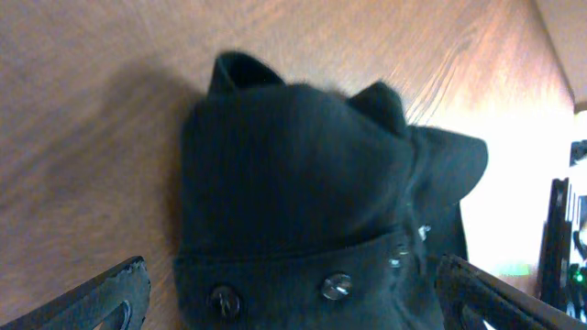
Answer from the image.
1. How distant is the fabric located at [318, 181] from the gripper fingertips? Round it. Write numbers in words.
Four centimetres
